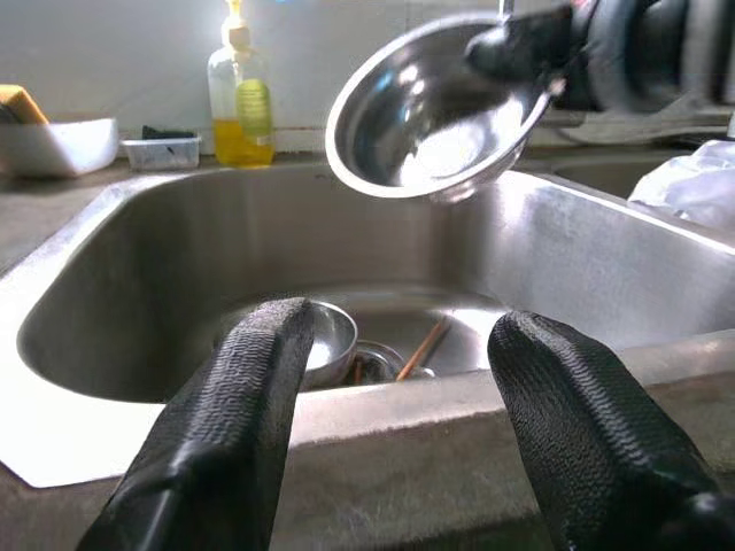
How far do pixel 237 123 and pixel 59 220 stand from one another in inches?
9.33

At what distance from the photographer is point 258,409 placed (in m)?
0.063

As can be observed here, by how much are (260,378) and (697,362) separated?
0.192 meters

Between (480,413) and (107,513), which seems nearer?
(107,513)

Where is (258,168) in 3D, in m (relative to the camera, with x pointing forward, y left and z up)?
(0.559, 0.137, 0.126)

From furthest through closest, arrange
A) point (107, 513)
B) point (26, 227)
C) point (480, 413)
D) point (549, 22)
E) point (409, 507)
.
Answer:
point (26, 227)
point (549, 22)
point (480, 413)
point (409, 507)
point (107, 513)

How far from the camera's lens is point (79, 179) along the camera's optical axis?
0.480 meters

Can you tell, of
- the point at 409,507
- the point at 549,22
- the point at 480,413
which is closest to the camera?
the point at 409,507

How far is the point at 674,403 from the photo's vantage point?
0.550ft

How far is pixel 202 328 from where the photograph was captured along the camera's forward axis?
505 millimetres

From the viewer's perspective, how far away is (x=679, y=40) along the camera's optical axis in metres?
0.192

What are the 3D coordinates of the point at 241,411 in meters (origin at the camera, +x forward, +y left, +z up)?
(0.062, 0.017, -0.018)

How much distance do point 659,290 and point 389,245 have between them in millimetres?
328

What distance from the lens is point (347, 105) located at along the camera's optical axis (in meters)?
0.296

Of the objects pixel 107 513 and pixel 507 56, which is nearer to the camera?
pixel 107 513

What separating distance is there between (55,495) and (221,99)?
489 mm

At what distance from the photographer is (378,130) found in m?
0.305

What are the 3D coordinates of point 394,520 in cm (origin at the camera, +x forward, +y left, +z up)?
(12.4, -0.6, -6.6)

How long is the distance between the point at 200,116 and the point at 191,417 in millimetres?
595

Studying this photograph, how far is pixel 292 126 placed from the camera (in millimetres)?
613

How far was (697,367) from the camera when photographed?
0.608ft

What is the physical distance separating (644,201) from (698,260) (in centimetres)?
7.9

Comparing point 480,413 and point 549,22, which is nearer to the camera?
point 480,413
